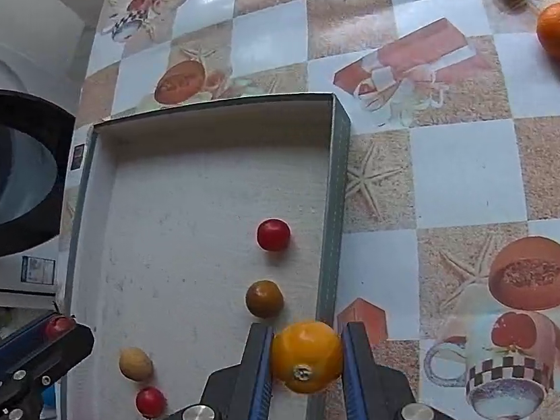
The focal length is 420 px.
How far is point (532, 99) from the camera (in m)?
0.220
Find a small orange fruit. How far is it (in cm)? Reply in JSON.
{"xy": [306, 356], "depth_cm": 10.3}
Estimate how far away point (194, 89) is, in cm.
31.6
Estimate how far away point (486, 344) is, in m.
0.210
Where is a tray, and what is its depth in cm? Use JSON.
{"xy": [180, 204], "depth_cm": 29.6}
